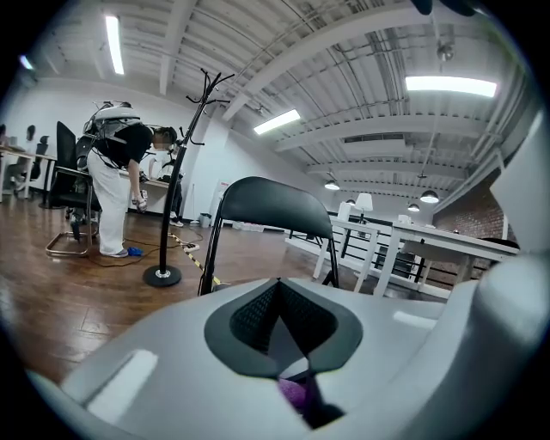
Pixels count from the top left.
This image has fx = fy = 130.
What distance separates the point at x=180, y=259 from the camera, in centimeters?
It's about 108.8 centimeters away.
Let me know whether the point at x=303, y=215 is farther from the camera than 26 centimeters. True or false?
true
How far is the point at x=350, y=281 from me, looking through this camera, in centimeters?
150.1 centimeters from the camera.
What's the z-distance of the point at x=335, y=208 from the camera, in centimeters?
Its depth is about 481.8 centimeters.
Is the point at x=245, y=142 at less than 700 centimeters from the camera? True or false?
true
